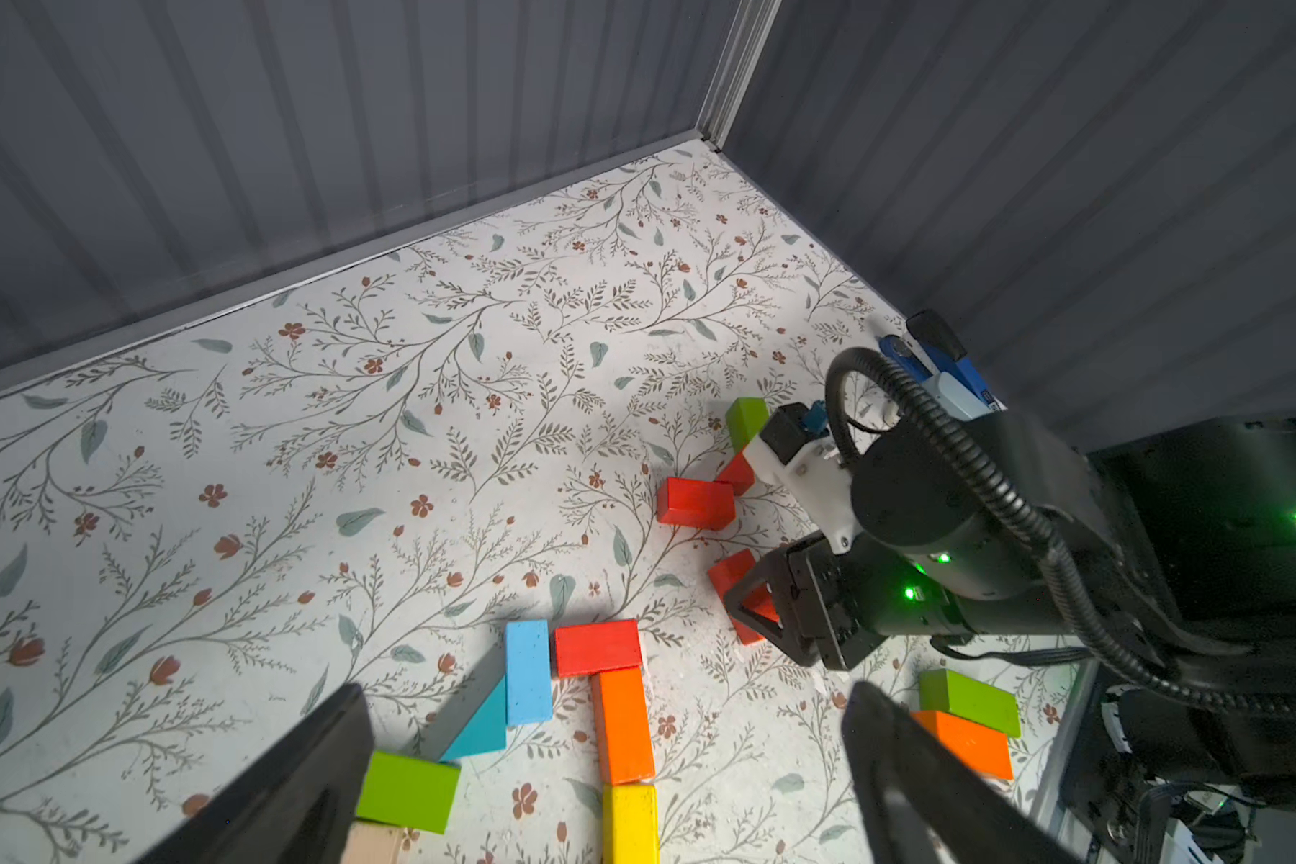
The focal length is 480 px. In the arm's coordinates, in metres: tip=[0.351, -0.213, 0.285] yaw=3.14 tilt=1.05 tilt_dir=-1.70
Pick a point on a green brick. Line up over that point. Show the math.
Green brick: pixel (952, 694)
Spot straight below the gripper: (519, 744)
Offset right in the image ≈ 0.326 m
Offset up in the image ≈ 0.030 m
Image right, in the arm's axes = (cos(yaw), sin(yaw)) = (cos(3.14), sin(3.14)) = (-1.000, 0.002)
Image up, in the arm's axes = (-sin(yaw), cos(yaw)) = (-0.002, -1.000)
Move = offset right × image right + offset up × image up = 0.326 × (-1.000, 0.002) + 0.030 × (-0.002, -1.000) = (-0.326, -0.029) m
Goal = tip + move = (0.351, -0.213) + (-0.326, -0.029) = (0.025, -0.242) m
Distance to move = √((-0.326)² + (-0.029)²) = 0.327 m
Already lined up (within 0.02 m)? 0.327 ≥ 0.02, so no
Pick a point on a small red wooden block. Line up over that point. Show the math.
Small red wooden block: pixel (727, 571)
Spot straight below the gripper: (519, 744)
Offset right in the image ≈ 0.153 m
Offset up in the image ≈ 0.108 m
Image right, in the arm's axes = (cos(yaw), sin(yaw)) = (cos(3.14), sin(3.14)) = (-1.000, 0.002)
Image up, in the arm's axes = (-sin(yaw), cos(yaw)) = (-0.002, -1.000)
Move = offset right × image right + offset up × image up = 0.153 × (-1.000, 0.002) + 0.108 × (-0.002, -1.000) = (-0.153, -0.108) m
Goal = tip + move = (0.351, -0.213) + (-0.153, -0.108) = (0.198, -0.321) m
Distance to move = √((-0.153)² + (-0.108)²) = 0.187 m
Already lined up (within 0.02 m)? 0.187 ≥ 0.02, so no
